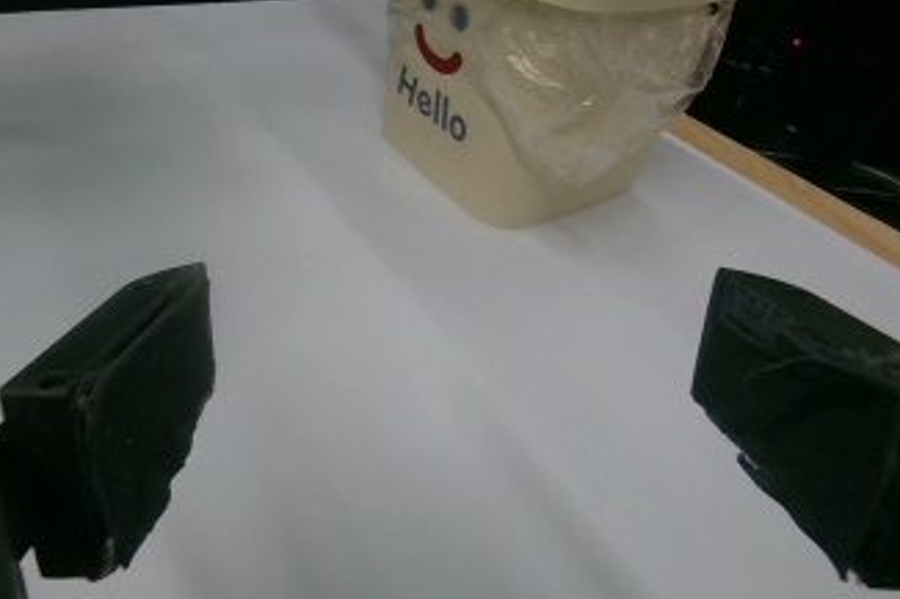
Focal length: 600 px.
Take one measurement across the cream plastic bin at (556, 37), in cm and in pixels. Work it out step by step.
Real size ~ 18.8 cm
Edge pixels: (387, 82), (705, 82)
Apparent size = 705 - 387 = 318 px
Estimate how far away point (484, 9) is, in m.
0.299
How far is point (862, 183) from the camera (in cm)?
157.4
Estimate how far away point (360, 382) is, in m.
0.261
